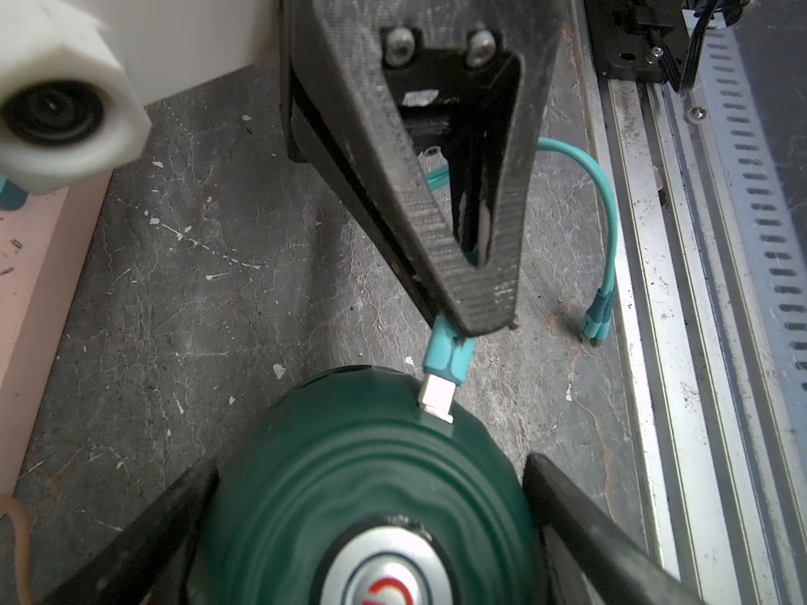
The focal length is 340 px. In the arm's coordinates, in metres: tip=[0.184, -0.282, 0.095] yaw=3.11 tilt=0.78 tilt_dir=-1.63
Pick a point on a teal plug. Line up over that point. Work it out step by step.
Teal plug: at (448, 356)
Where the gripper would land: (370, 480)
Error right in the picture ≈ 0.017 m
Error up in the picture ≈ 0.029 m
Picture right, in the arm's axes = (cos(yaw), sin(yaw)) = (cos(3.11), sin(3.11)) = (-1.000, 0.032)
Picture up, in the arm's axes = (-sin(yaw), cos(yaw)) = (-0.032, -1.000)
Move = error right × picture right + error up × picture up = 0.017 × (-1.000, 0.032) + 0.029 × (-0.032, -1.000) = (-0.018, -0.028) m
New position = tip + move = (0.184, -0.282) + (-0.018, -0.028) = (0.166, -0.310) m
Distance to move = √((-0.018)² + (-0.028)²) = 0.033 m
Lined up to begin with (within 0.02 m)? 0.033 ≥ 0.02, so no
